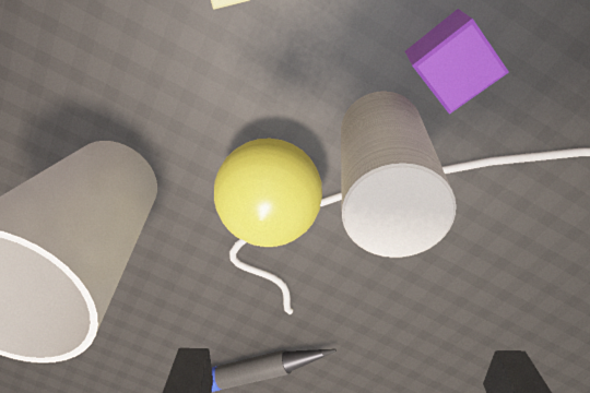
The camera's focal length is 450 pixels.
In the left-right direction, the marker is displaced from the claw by 3.4 centimetres to the left.
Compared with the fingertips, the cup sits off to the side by 10.8 centimetres to the left.
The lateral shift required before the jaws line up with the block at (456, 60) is 5.6 centimetres to the right.
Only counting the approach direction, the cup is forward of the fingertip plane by 8.0 centimetres.
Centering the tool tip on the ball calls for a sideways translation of 2.5 centimetres to the left.
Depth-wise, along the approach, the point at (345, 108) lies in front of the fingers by 15.7 centimetres.
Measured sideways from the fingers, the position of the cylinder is 2.3 centimetres to the right.
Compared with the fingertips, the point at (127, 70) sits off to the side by 10.2 centimetres to the left.
